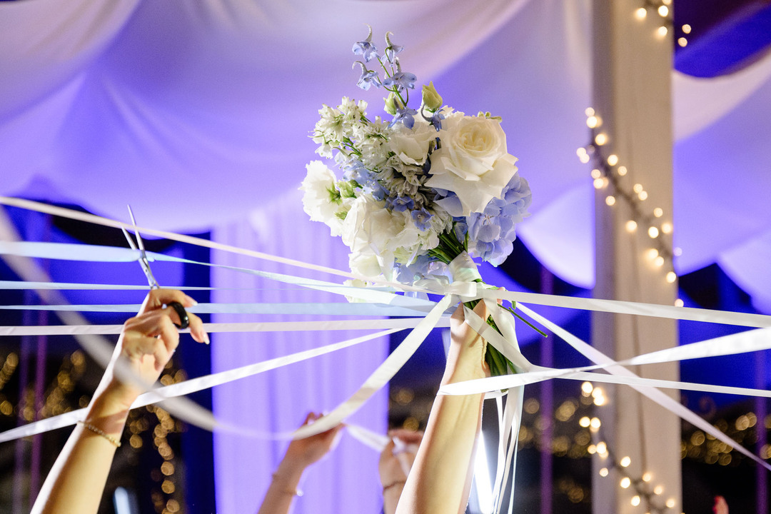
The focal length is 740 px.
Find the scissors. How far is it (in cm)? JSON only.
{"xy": [150, 271], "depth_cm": 75.1}
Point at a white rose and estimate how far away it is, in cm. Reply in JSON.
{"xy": [472, 160], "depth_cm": 75.0}
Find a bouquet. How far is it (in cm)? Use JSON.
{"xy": [414, 181], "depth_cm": 78.1}
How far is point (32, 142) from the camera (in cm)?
109.9
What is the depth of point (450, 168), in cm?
75.4
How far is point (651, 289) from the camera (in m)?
1.130
